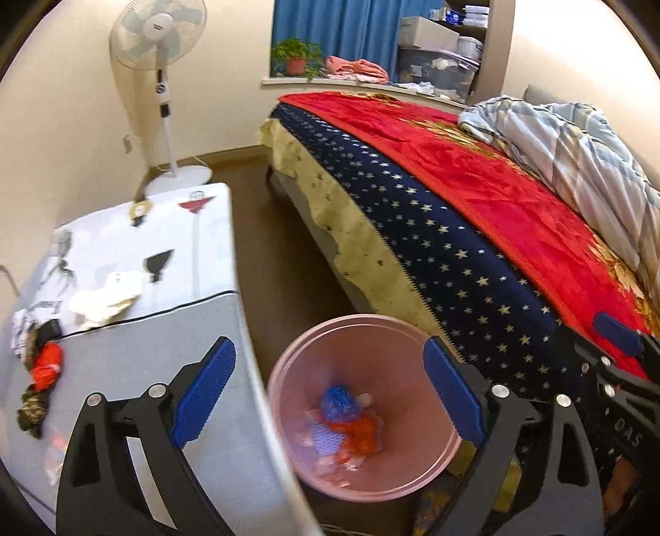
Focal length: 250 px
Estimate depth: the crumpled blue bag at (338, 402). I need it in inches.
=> ~17.0 in
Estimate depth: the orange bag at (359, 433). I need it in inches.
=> ~16.5 in
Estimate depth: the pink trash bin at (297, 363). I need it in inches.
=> ~12.6 in
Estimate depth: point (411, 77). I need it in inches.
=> ~68.6 in
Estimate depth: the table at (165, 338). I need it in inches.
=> ~9.8 in
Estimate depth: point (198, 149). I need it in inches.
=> ~48.7 in
